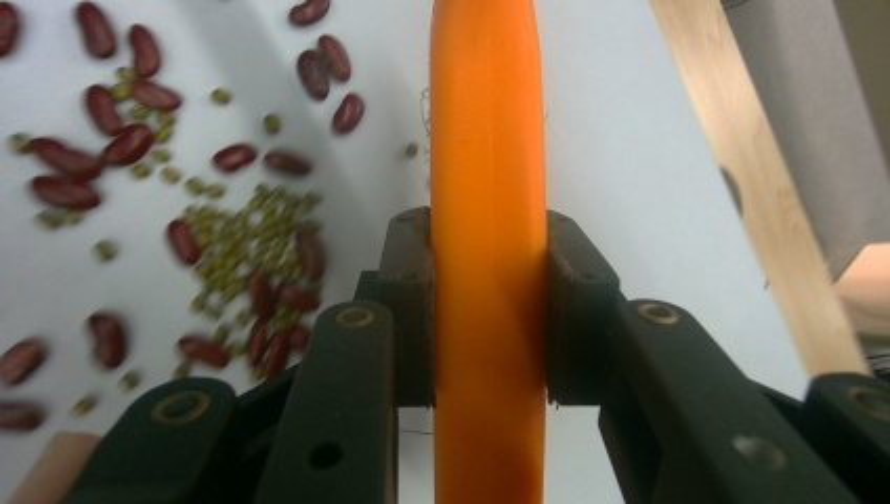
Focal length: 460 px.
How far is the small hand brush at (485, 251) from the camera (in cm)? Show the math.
True size ≈ 2.0 cm
Edge pixels: (433, 251), (546, 251)
Apparent size = 546 - 433 = 113 px
Depth = focal length · true size / apparent size = 460 · 2.0 / 113 = 8.1 cm
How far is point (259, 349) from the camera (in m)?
0.146
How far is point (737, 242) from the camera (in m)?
0.267
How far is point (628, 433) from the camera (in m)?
0.070
